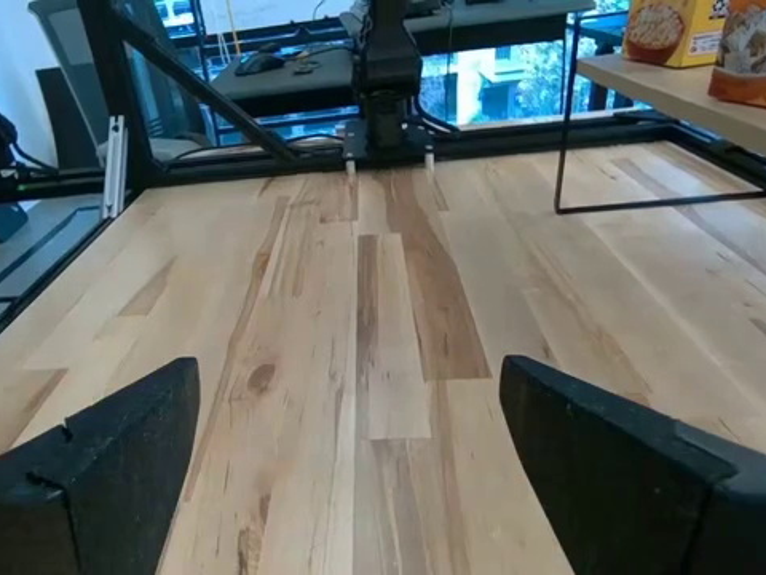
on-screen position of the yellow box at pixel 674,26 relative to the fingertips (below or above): Above.
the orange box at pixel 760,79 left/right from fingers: Right: 224 millimetres.
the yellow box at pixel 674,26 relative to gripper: Right: 251 millimetres, up: 102 millimetres, forward: 314 millimetres.
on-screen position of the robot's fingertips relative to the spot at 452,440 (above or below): Above.
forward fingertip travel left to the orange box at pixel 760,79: 193 millimetres.
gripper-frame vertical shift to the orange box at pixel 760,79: Up: 63 millimetres.
